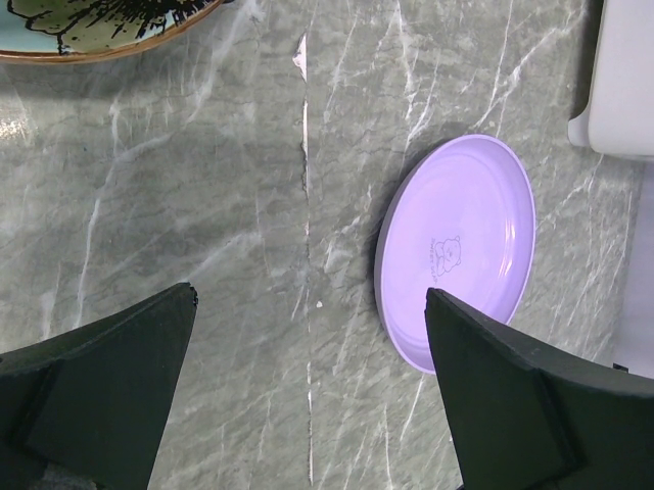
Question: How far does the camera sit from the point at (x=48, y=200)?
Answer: Around 183 mm

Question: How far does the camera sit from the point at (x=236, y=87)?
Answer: Around 224 mm

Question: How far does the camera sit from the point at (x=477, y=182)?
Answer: Around 348 mm

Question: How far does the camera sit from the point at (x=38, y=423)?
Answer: Around 69 mm

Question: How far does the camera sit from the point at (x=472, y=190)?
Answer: Around 349 mm

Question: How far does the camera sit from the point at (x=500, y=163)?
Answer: Around 343 mm

